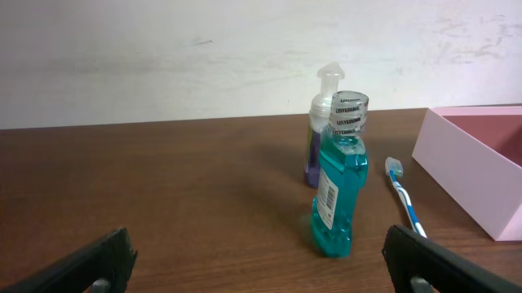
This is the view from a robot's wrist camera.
> What is the depth gap between the gripper fingertips and the bottle located at column 343, row 159, along the approach direction only?
5.5 inches
> Should the hand be moved left or right to match up with the bottle located at column 343, row 159?
right
